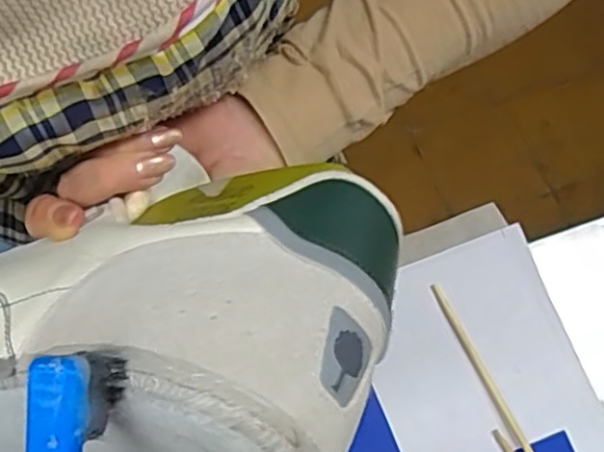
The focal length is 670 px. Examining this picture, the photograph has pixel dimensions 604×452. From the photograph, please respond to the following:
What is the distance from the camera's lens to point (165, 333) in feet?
0.524

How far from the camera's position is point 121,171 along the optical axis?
0.835 ft

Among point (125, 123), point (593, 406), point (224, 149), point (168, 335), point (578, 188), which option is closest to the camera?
point (168, 335)

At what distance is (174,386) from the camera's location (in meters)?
0.151

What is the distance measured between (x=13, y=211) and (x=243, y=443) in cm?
27.2

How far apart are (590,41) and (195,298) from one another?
1.556m

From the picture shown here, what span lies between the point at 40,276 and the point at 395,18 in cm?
19.5

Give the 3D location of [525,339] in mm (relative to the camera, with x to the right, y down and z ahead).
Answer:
(145, 76, 462)

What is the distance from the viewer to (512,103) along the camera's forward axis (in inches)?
59.03

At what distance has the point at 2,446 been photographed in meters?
0.296

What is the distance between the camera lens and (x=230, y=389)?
0.150 metres

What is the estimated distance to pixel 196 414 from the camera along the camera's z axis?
0.495ft

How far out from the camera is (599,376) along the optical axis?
1.540 feet

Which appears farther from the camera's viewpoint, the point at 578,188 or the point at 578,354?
the point at 578,188

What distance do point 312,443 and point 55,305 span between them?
8.8 centimetres

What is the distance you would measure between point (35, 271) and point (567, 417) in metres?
0.364

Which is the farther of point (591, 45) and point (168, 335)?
point (591, 45)

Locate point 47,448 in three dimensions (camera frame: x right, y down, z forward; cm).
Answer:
(-5.7, 5.0, 14.3)

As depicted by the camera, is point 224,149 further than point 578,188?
No

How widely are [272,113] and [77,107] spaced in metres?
0.095

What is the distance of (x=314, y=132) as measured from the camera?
1.010ft

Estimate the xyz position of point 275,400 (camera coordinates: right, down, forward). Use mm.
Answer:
(-7, 40, 152)

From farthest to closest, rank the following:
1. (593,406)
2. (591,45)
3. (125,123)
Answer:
(591,45) → (593,406) → (125,123)
